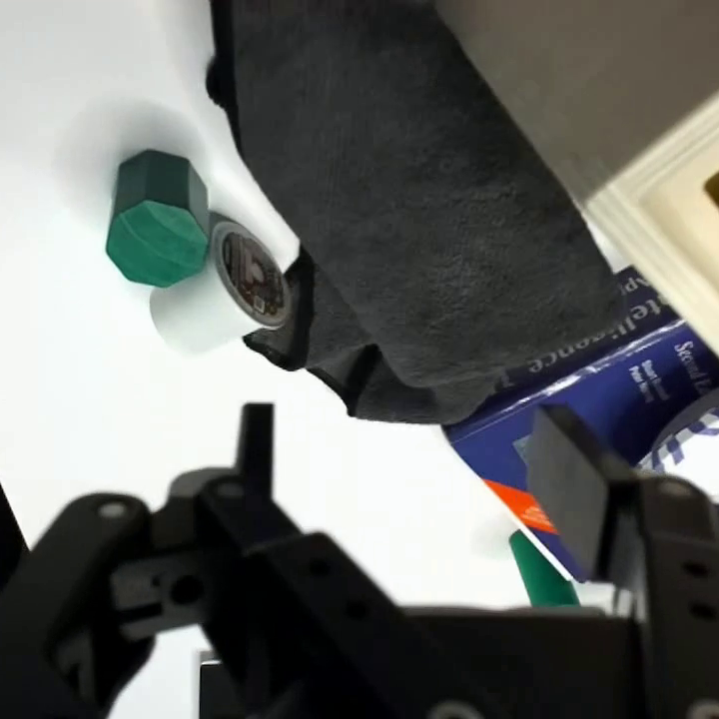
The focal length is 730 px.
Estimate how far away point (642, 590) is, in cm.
9.2
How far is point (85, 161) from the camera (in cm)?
30.0
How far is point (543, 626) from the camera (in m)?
0.09
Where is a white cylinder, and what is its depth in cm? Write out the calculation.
Pixel: (224, 303)
Endpoints: (180, 350), (268, 251)
Size in pixels = √((268 - 180)² + (350 - 251)²) = 132 px
Physical size ≈ 5.9 cm
Distance from the camera = focal length × physical size / size in pixels = 730 × 5.9 / 132 = 32.6 cm
